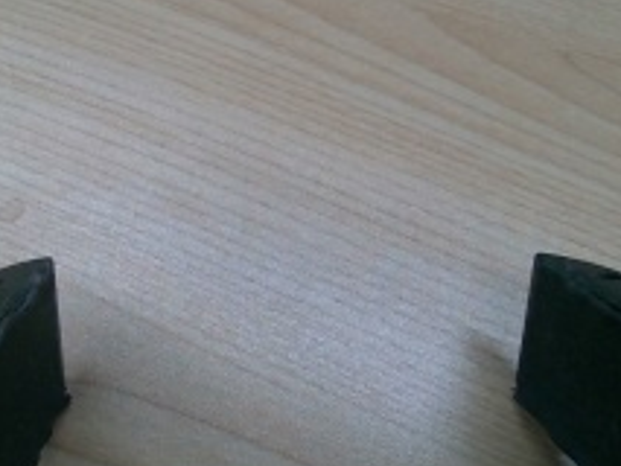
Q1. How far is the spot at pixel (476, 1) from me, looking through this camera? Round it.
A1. 16 centimetres.

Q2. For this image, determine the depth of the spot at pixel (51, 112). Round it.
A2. 13 centimetres.

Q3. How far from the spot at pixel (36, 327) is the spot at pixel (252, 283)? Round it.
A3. 4 centimetres.

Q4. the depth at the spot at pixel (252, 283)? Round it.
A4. 11 centimetres.

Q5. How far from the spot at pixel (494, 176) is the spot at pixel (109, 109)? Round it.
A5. 8 centimetres.

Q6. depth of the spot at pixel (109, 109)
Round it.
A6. 13 centimetres.

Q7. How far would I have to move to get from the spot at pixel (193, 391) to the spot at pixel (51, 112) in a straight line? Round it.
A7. 7 centimetres.

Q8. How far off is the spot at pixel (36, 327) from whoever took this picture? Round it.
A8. 8 centimetres.

